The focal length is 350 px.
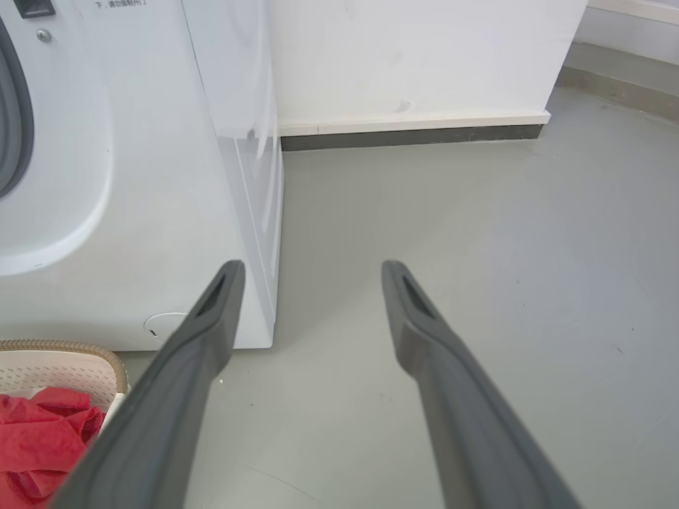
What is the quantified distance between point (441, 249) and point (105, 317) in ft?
1.932

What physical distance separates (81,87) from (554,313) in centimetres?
70.6

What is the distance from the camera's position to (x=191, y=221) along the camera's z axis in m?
0.320

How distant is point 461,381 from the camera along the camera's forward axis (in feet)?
0.246

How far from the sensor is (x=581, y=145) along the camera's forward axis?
947 millimetres

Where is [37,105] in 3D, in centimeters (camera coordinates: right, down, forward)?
(-23.6, -11.7, 24.4)

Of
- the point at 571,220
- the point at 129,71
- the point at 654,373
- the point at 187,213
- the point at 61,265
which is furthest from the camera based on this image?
the point at 571,220

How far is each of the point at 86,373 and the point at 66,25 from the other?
0.410m

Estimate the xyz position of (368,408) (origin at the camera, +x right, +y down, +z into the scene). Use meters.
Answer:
(0.040, 0.221, 0.508)

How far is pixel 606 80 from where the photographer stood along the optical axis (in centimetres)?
111.0

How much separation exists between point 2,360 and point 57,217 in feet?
0.801

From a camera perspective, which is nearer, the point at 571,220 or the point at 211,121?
the point at 211,121

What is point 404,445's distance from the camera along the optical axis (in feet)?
1.565

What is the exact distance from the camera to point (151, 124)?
245 millimetres

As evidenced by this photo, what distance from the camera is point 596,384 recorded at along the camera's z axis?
21.03 inches

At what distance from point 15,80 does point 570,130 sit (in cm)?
118.4

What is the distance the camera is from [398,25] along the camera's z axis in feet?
2.411

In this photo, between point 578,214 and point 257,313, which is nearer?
point 257,313

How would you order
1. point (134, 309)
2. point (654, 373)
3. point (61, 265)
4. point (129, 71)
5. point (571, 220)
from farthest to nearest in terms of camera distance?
point (571, 220) → point (654, 373) → point (134, 309) → point (61, 265) → point (129, 71)

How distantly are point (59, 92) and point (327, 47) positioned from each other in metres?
0.645

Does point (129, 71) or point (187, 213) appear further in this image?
point (187, 213)

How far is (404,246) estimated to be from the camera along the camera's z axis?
2.351ft

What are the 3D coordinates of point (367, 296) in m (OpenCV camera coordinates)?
(0.049, 0.075, 0.636)
